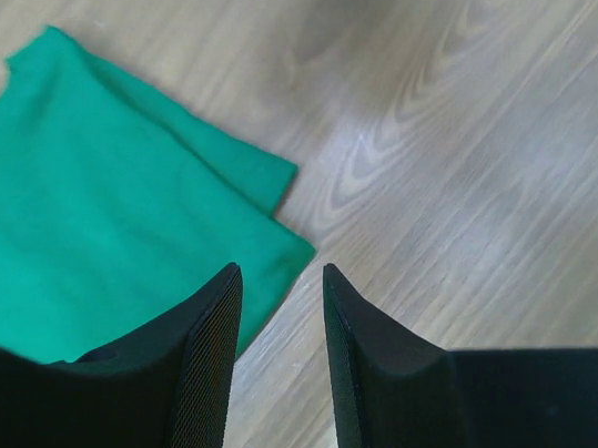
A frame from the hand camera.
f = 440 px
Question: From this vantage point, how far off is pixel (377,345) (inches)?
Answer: about 3.1 in

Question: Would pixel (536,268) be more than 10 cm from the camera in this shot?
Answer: yes

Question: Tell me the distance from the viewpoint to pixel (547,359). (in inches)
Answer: about 1.3 in

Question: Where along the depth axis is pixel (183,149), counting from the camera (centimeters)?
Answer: about 24.7 cm

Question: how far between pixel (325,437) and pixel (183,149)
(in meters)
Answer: about 0.188 m

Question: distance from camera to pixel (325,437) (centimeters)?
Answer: about 25.7 cm

